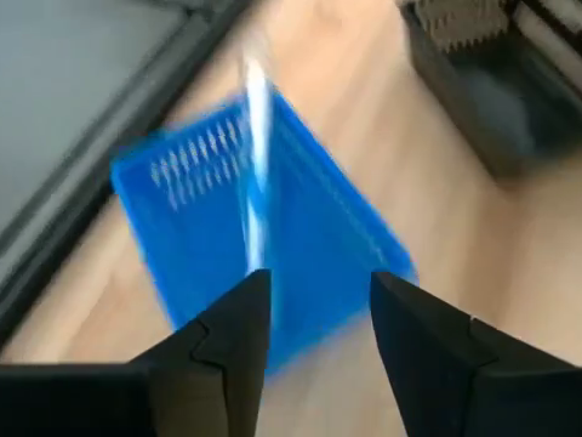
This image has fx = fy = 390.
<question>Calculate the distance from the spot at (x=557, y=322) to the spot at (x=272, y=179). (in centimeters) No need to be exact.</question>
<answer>18 centimeters</answer>
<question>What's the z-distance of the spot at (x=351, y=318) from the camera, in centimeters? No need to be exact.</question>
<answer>22 centimeters</answer>
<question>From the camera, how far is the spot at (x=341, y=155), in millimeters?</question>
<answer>285 millimeters</answer>
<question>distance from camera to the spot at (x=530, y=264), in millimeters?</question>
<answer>232 millimeters</answer>
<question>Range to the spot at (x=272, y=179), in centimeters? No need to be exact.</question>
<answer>23 centimeters</answer>
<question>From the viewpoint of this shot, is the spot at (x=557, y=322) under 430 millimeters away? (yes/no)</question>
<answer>yes</answer>
